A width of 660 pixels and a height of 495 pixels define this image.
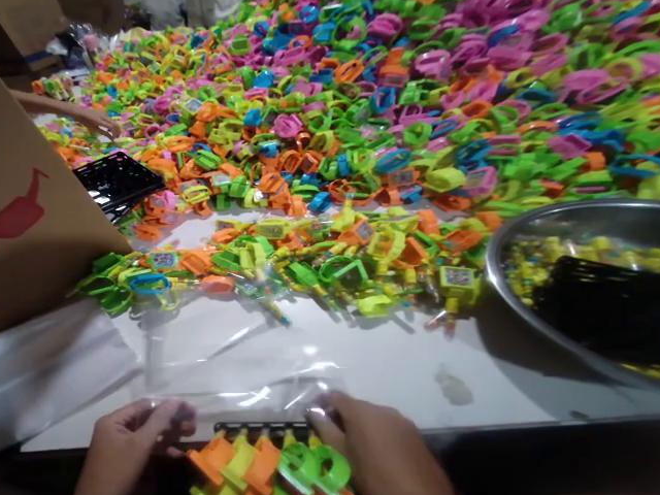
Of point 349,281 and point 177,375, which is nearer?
point 177,375

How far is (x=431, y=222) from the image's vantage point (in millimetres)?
583

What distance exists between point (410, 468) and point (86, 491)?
28.4 centimetres

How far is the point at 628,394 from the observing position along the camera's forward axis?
0.479 m

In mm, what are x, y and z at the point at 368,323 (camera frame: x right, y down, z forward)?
(49, 142, 493)

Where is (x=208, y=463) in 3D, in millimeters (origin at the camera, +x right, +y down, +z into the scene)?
(-94, 235, 231)

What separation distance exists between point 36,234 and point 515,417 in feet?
2.157

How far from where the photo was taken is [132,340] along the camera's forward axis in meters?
0.414

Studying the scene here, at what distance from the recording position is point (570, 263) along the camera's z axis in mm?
507

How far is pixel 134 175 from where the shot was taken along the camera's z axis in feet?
1.791

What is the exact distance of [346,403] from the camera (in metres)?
0.329

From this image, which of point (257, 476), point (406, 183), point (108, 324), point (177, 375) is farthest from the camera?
point (406, 183)

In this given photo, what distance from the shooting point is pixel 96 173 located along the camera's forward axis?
1.652 ft

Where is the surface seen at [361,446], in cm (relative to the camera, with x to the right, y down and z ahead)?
(2.6, 22.8, 28.7)

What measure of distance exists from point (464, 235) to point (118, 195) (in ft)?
1.857

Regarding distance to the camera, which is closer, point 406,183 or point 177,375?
point 177,375

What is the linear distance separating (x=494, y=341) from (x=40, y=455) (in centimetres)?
61.0

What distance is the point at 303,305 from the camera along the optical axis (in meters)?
0.501

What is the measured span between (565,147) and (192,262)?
68.8cm

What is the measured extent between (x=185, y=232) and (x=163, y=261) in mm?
164

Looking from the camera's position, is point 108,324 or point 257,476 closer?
point 257,476

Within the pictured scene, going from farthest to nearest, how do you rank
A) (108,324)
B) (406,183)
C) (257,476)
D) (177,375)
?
(406,183) > (108,324) > (177,375) > (257,476)

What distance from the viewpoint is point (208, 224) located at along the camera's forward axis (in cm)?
64.6
